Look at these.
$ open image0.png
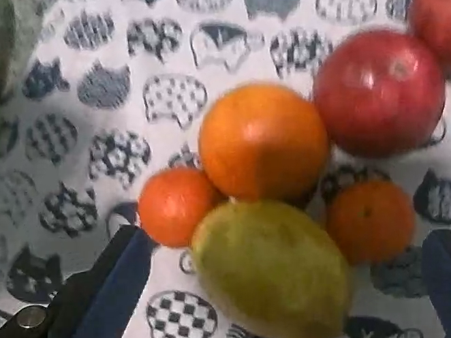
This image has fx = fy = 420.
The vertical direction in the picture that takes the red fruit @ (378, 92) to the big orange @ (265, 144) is down.
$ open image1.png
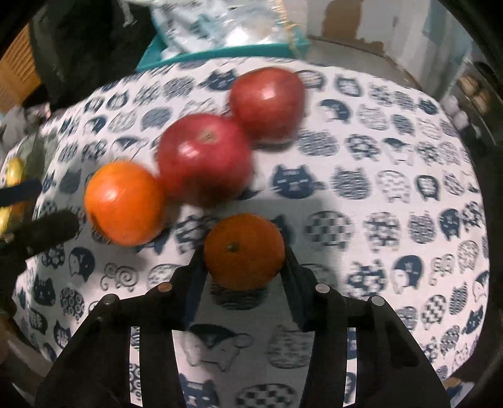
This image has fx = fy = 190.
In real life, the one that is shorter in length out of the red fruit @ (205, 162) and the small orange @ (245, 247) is the small orange.
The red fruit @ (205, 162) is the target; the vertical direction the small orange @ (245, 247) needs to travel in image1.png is up.
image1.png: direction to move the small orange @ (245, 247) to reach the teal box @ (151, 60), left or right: left
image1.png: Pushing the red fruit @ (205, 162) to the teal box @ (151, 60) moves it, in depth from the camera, farther
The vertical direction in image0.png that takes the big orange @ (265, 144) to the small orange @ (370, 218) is down.
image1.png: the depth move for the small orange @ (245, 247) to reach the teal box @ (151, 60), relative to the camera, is farther
